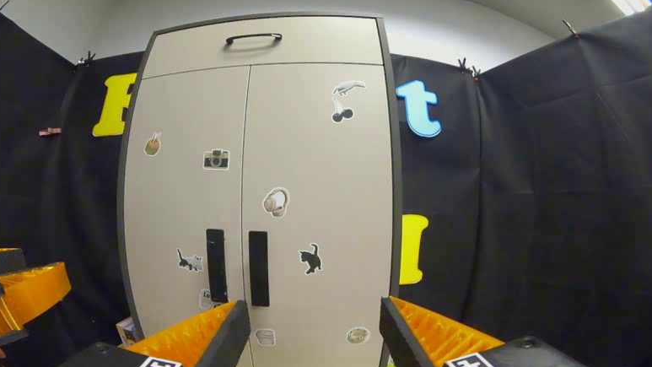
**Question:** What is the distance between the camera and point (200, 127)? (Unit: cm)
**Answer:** About 35.0 centimeters from the camera.

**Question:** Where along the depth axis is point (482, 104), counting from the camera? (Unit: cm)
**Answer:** 82.9 centimeters.

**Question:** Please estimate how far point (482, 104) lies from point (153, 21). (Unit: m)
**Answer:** Looks like 1.460 meters.

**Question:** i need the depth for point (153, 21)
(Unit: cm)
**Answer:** The depth is 84.1 centimeters.

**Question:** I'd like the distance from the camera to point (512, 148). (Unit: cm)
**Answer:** The depth is 71.3 centimeters.

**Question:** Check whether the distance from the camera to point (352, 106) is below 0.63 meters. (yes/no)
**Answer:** Yes

